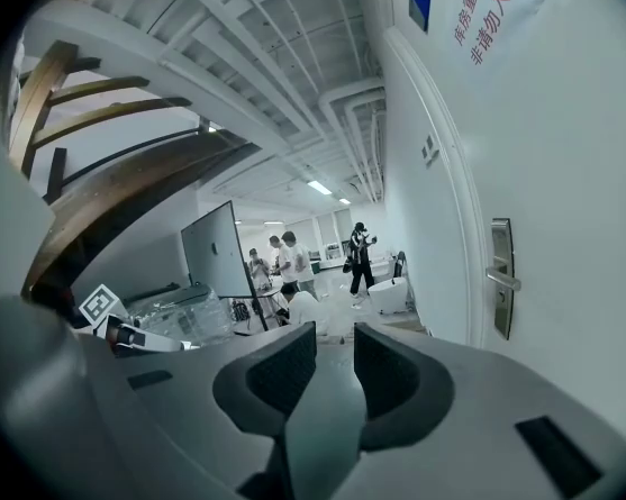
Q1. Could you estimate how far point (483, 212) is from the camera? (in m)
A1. 0.33 m.

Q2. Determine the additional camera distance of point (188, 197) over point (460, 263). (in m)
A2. 1.62 m.

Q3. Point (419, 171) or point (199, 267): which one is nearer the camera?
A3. Point (419, 171).

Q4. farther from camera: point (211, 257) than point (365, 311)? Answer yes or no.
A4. No.

